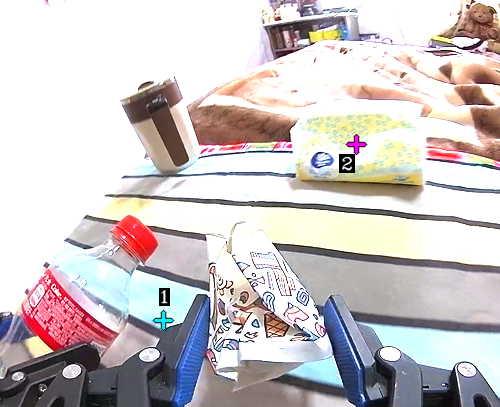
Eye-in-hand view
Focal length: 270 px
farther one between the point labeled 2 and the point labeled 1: point labeled 2
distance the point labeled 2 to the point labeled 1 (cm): 23.5
